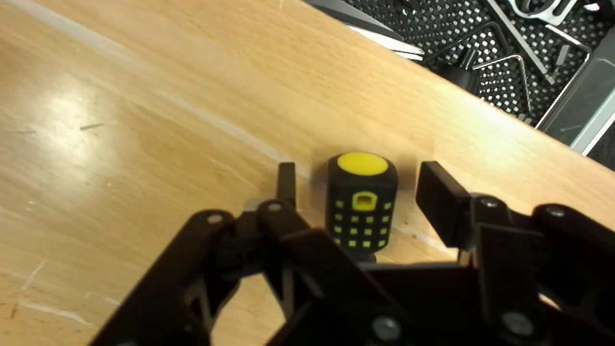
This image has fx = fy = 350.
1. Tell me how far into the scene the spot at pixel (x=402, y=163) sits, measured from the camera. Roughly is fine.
18 centimeters
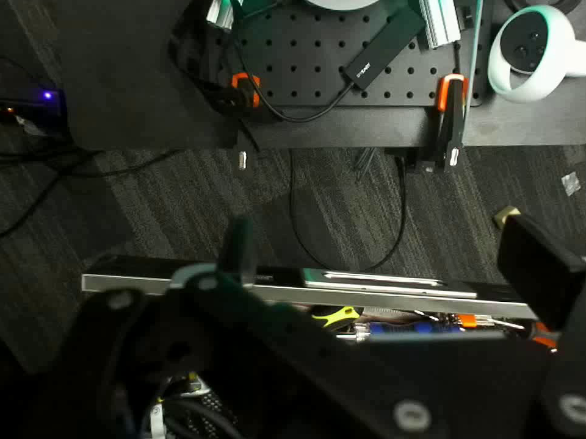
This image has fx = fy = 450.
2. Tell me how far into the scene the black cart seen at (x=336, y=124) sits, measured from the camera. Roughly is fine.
52 centimeters
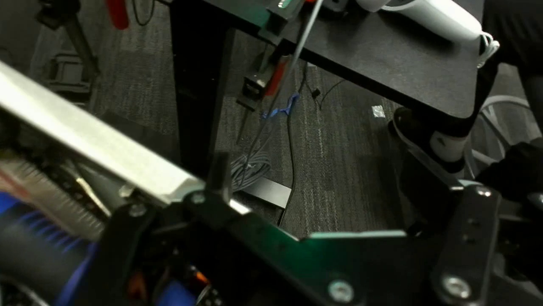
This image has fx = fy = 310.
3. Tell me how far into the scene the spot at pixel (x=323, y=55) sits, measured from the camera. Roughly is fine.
34 centimeters
